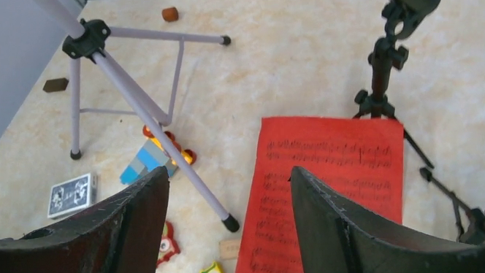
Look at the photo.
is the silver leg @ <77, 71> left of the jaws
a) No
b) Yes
b
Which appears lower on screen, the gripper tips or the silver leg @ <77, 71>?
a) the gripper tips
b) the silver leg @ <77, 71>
a
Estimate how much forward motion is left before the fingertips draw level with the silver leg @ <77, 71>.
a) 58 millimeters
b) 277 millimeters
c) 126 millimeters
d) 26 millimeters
b
